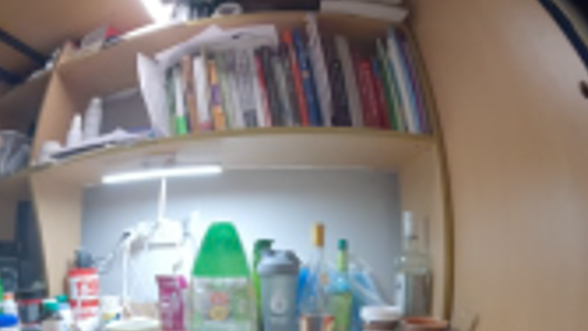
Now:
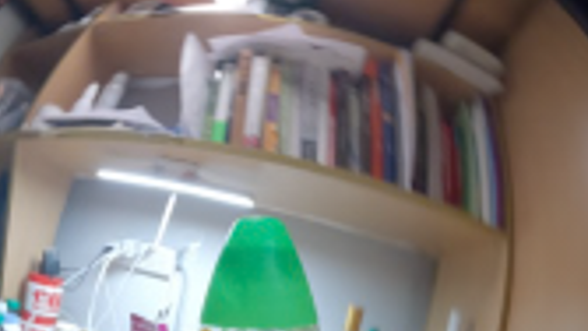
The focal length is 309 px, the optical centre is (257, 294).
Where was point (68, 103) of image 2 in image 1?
[62, 136]
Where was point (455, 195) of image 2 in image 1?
[382, 117]
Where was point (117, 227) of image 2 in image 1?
[129, 215]
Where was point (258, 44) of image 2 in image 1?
[192, 47]
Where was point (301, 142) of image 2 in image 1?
[243, 115]
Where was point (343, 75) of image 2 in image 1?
[265, 50]
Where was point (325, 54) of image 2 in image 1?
[246, 39]
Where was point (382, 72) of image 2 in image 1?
[295, 38]
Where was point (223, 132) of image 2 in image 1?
[185, 124]
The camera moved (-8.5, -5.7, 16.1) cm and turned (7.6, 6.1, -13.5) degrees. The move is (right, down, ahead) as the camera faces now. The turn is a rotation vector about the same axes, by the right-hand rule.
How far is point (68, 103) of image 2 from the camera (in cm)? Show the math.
In image 1: (62, 136)
Lens distortion: too large to triangulate
Depth ≈ 52.4 cm
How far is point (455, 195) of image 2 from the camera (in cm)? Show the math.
In image 1: (382, 117)
Lens distortion: too large to triangulate
Depth ≈ 47.3 cm
